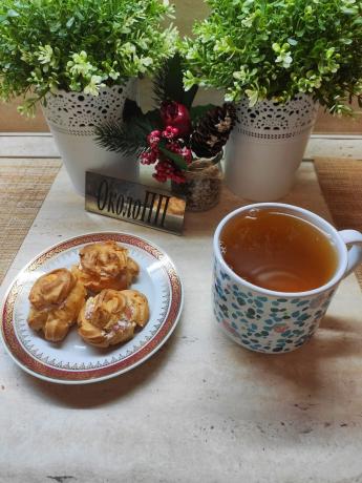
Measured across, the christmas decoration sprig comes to 0.121 meters.
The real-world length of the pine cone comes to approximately 0.052 meters.
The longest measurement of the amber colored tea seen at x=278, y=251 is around 0.086 meters.
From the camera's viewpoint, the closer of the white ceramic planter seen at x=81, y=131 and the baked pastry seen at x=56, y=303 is the baked pastry.
